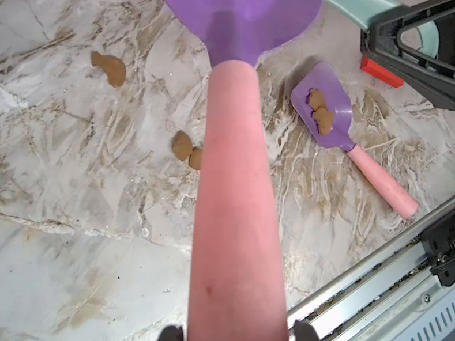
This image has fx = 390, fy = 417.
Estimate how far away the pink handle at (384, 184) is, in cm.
43.3
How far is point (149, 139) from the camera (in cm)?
38.7
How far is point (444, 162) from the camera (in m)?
0.531
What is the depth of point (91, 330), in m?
0.343
